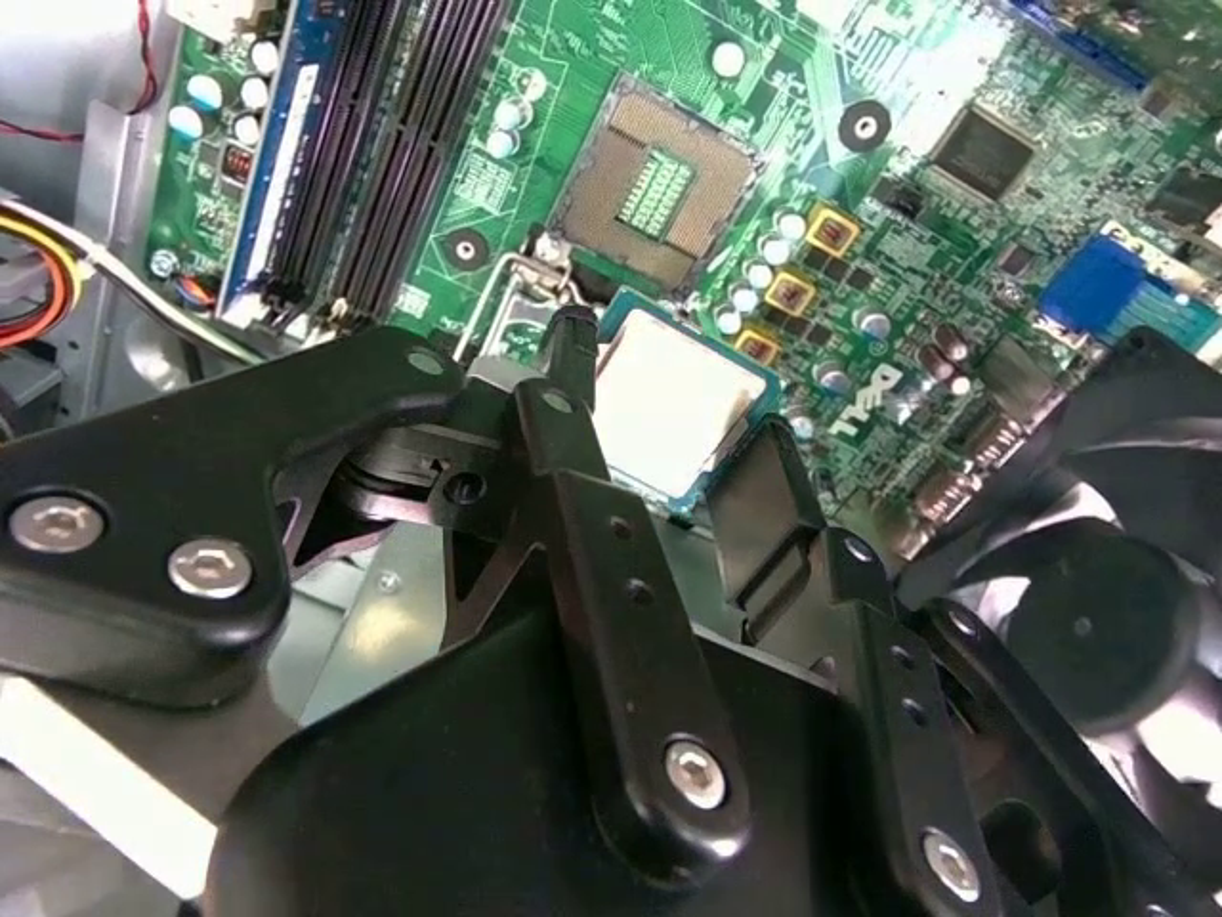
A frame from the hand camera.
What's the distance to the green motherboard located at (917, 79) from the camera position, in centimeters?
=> Depth: 18 cm.
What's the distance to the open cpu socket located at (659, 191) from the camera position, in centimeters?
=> Depth: 19 cm.
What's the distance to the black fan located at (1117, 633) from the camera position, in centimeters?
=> Depth: 13 cm.
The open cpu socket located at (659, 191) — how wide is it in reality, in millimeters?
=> Just about 41 mm.
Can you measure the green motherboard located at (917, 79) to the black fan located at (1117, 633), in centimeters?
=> Close to 13 cm.
